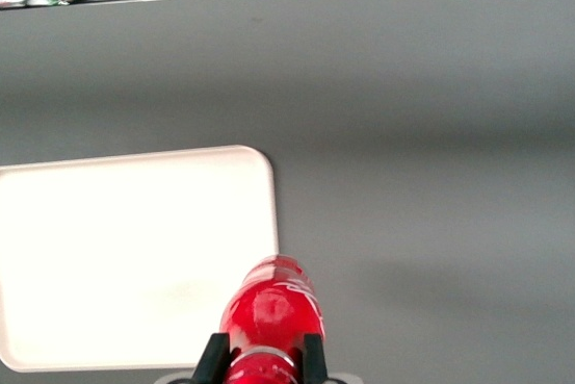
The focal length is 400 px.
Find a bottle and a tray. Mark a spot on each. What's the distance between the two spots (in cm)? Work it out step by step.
Bottle: at (266, 368), depth ≈ 11.8 cm
Tray: at (125, 255), depth ≈ 48.6 cm
Gap in the image plane ≈ 18.9 cm
Depth gap = 48.6 − 11.8 = 36.8 cm
Total distance = √(gap in the image plane² + depth gap²) = √(18.9² + 36.8²) = 41.4 cm
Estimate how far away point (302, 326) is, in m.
0.156
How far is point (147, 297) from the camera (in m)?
0.486
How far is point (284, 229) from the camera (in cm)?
46.9
